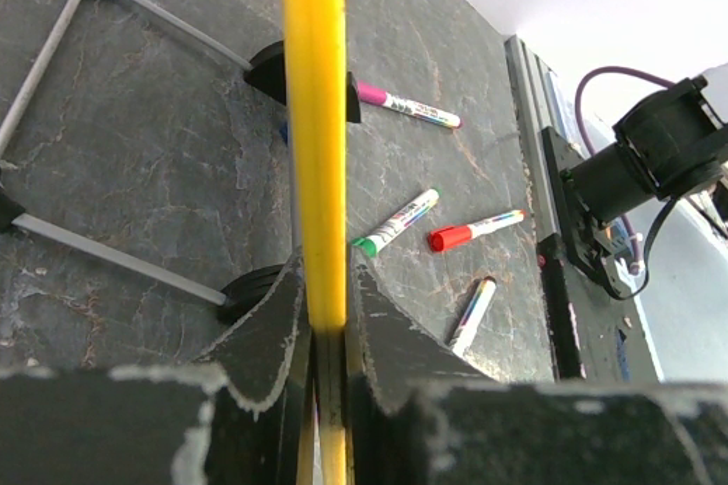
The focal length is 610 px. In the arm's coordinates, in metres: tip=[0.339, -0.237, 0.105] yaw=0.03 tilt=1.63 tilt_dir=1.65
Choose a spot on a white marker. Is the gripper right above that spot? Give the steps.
White marker: at (467, 327)
Where the gripper would land: (156, 398)
Error right in the image ≈ 0.170 m
Error up in the image ≈ 0.088 m
Image right, in the arm's axes = (cos(yaw), sin(yaw)) = (cos(0.03), sin(0.03)) = (1.000, 0.030)
Image up, in the arm's axes = (-sin(yaw), cos(yaw)) = (-0.030, 1.000)
Move = error right · image right + error up · image up = 0.170 · (1.000, 0.030) + 0.088 · (-0.030, 1.000) = (0.167, 0.093) m
Goal = tip + move = (0.339, -0.237) + (0.167, 0.093) = (0.506, -0.144) m
Distance to move = √(0.167² + 0.093²) = 0.191 m
Lined up (within 0.02 m)? 0.191 ≥ 0.02, so no
